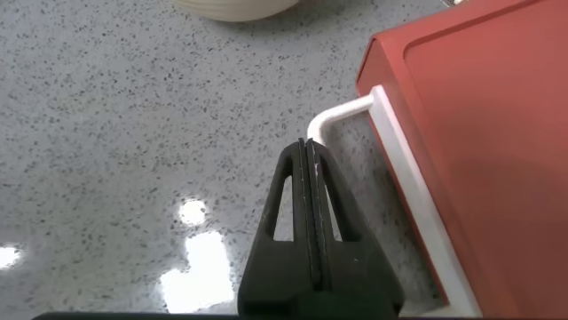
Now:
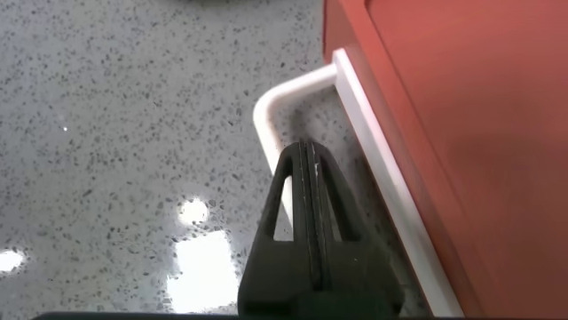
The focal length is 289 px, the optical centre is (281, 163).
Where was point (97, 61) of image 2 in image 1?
[160, 79]
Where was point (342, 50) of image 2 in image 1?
[380, 86]
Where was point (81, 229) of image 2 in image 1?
[148, 221]
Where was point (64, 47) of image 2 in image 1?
[131, 65]
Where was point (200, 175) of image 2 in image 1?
[251, 178]
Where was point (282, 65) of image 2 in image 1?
[320, 89]
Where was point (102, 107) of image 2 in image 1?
[165, 118]
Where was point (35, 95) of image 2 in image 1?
[106, 106]
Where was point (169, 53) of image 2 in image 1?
[223, 75]
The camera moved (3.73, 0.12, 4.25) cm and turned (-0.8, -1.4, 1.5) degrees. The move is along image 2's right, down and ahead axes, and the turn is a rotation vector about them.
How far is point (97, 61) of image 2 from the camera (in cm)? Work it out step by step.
Match in image 1: (160, 79)
Lens distortion: small
With the camera's turn undone = (160, 79) rotated by (0.8, 1.4, -1.5) degrees = (166, 79)
Disparity in x = 166 - 97 = 69 px
Pixels from centre = 166 - 281 = -115 px
Depth = (focal length * move right - pixels from centre * move ahead) / disparity = (289 * 3.73 - (-115) * 4.25) / 69 = (1077.97 - (-488.75)) / 69 = 1566.72 / 69 = 22.7 cm
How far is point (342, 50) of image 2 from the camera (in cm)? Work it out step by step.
Match in image 1: (380, 86)
Lens distortion: small
With the camera's turn undone = (380, 86) rotated by (0.8, 1.4, -1.5) degrees = (386, 78)
Disparity in x = 386 - 342 = 44 px
Pixels from centre = 386 - 281 = 105 px
Depth = (focal length * move right - pixels from centre * move ahead) / disparity = (289 * 3.73 - 105 * 4.25) / 44 = (1077.97 - 446.25) / 44 = 631.72 / 44 = 14.4 cm
